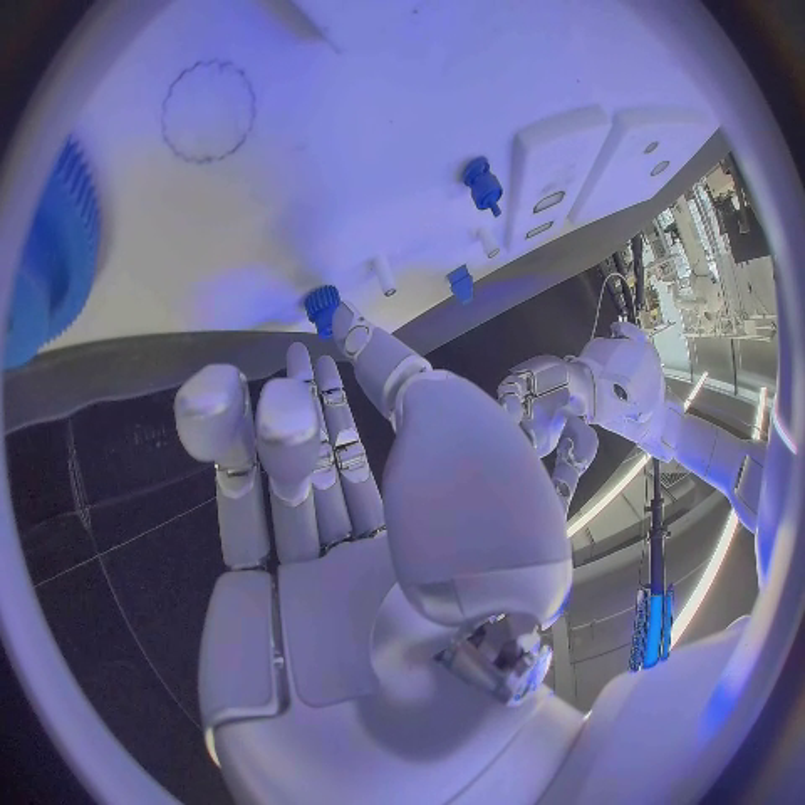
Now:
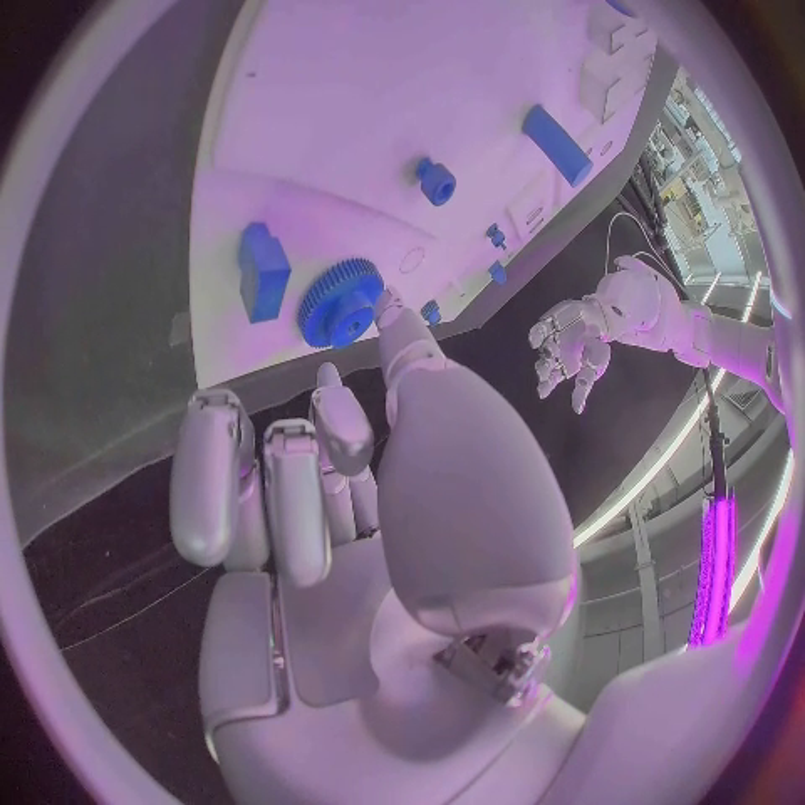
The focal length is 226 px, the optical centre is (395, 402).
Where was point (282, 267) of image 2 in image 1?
moved
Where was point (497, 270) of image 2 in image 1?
[461, 281]
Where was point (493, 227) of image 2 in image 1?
[482, 164]
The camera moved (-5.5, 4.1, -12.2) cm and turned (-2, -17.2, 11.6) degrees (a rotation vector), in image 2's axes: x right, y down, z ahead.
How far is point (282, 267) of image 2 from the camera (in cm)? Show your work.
Same point in image 1: it moved, so can't triangulate
Estimated depth ≈ 6.5 cm
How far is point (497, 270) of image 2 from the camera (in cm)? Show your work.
Same point in image 1: (461, 281)
Lens distortion: too large to triangulate
Estimated depth ≈ 27.5 cm
